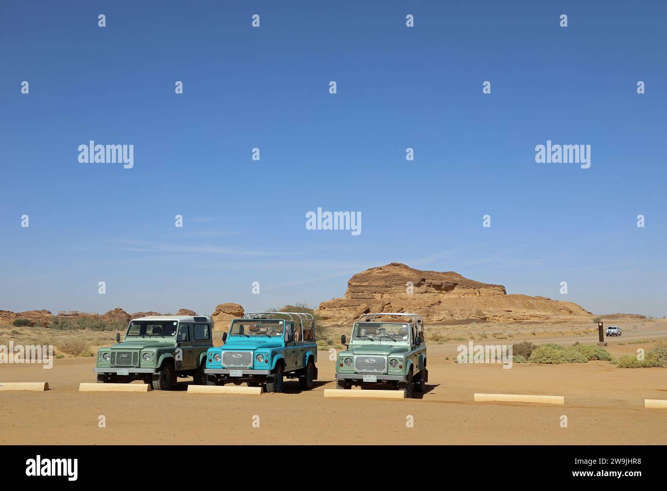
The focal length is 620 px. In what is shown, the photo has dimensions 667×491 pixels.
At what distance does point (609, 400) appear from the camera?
53.9ft

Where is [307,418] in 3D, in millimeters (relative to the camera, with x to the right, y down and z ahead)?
(-489, 3265, 11641)

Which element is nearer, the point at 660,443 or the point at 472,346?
the point at 660,443

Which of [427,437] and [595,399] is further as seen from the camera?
[595,399]

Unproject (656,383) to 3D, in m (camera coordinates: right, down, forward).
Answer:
(10.50, 4.47, 20.03)

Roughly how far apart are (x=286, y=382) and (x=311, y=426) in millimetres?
10511

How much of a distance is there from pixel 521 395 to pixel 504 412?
2.08 meters

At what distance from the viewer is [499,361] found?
101ft

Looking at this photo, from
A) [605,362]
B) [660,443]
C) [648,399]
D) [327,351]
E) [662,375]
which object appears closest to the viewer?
[660,443]

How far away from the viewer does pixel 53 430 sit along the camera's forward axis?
401 inches

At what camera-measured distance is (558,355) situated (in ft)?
93.7

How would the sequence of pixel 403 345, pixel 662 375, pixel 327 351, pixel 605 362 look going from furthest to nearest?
pixel 327 351 > pixel 605 362 > pixel 662 375 > pixel 403 345

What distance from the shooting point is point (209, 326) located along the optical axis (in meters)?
19.5

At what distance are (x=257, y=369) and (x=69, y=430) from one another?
619 cm

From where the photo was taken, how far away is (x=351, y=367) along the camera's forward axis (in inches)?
611

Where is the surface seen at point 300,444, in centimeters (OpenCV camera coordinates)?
(-49, 296, 920)

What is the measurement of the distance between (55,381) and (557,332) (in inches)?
2780

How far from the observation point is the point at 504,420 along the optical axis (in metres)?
11.8

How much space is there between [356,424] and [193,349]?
8.50m

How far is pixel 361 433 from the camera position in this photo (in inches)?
404

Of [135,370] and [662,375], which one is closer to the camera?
[135,370]
